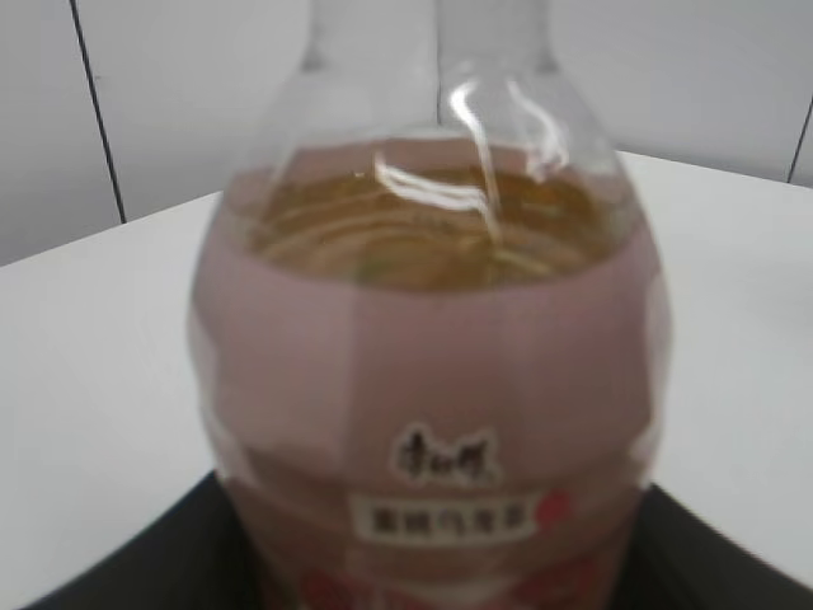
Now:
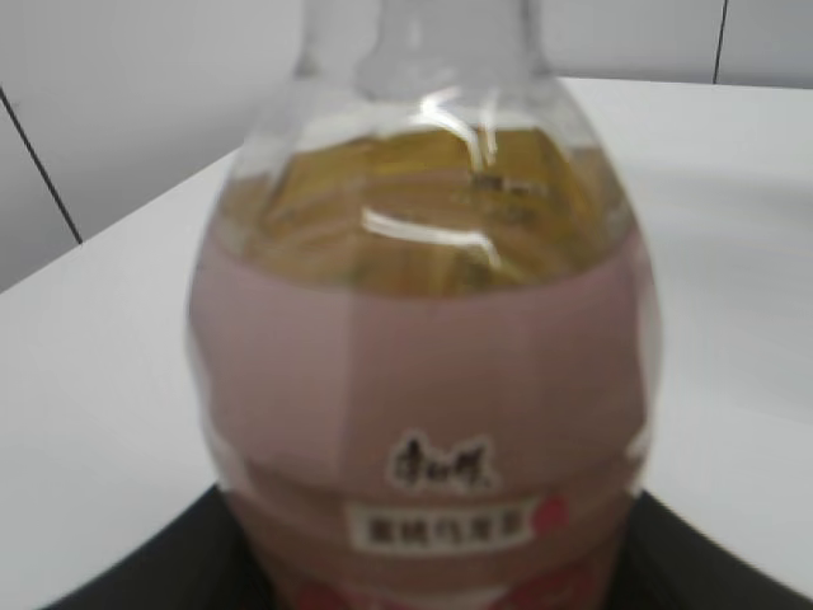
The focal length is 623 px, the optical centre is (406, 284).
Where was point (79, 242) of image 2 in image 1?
[125, 225]
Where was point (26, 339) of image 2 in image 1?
[53, 300]
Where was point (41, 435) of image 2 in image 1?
[47, 392]
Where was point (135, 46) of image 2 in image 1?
[222, 50]
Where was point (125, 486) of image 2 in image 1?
[124, 458]
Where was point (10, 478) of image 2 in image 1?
[5, 429]
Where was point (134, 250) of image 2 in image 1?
[179, 238]
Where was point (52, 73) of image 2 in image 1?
[139, 57]
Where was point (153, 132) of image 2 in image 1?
[220, 136]
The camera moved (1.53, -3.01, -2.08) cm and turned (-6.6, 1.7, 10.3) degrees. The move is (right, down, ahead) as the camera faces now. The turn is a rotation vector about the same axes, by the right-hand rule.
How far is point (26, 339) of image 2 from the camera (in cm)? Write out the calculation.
Same point in image 1: (53, 300)
Lens distortion: small
Corrected for the turn = (53, 300) rotated by (6.6, -1.7, -10.3) degrees = (31, 294)
Shift in y = 294 - 339 = -45 px
Pixels from centre = 294 - 284 = 10 px
Depth = (focal length · move down - pixels from centre · move ahead) / shift = (623 · (-3.01) - 10 · (-2.08)) / (-45) = (-1875.23 - (-20.8)) / (-45) = -1854.43 / (-45) = 41.2 cm
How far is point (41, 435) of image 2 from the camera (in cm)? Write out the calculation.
Same point in image 1: (47, 392)
Lens distortion: small
Corrected for the turn = (47, 392) rotated by (6.6, -1.7, -10.3) degrees = (48, 384)
Shift in y = 384 - 435 = -51 px
Pixels from centre = 384 - 284 = 100 px
Depth = (focal length · move down - pixels from centre · move ahead) / shift = (623 · (-3.01) - 100 · (-2.08)) / (-51) = (-1875.23 - (-208)) / (-51) = -1667.23 / (-51) = 32.7 cm
